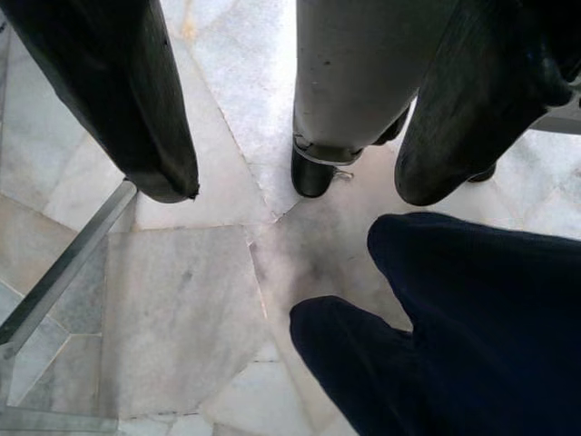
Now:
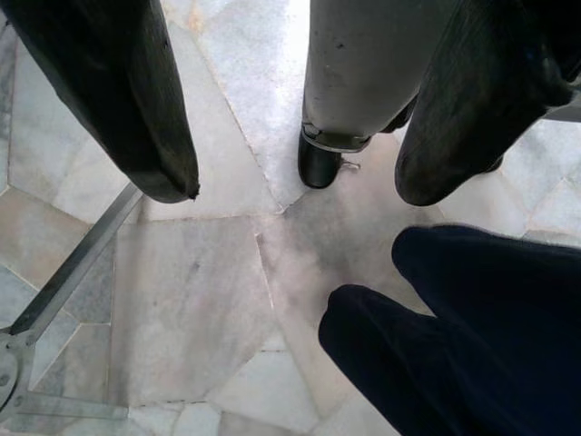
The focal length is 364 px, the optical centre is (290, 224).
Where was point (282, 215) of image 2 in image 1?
[276, 224]
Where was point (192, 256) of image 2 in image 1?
[185, 265]
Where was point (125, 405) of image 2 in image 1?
[115, 417]
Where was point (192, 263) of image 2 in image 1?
[185, 273]
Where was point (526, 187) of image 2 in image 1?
[520, 196]
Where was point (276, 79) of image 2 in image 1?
[269, 88]
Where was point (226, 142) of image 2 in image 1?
[219, 150]
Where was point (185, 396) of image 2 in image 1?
[177, 408]
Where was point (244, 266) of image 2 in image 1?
[237, 275]
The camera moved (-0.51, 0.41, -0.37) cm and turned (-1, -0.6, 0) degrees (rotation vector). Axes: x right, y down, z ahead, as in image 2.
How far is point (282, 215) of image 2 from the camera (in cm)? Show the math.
Same point in image 1: (276, 224)
Lens distortion: small
With the camera's turn undone = (276, 224) rotated by (1, 0.6, 0) degrees = (280, 218)
Shift in y = 218 - 215 = 3 px, too small to triangulate
Depth ≈ 60.8 cm
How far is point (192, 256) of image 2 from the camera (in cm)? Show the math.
Same point in image 1: (185, 265)
Lens distortion: small
With the camera's turn undone = (185, 265) rotated by (1, 0.6, 0) degrees = (189, 258)
Shift in x = 189 - 192 = -3 px, too small to triangulate
Depth ≈ 61.3 cm
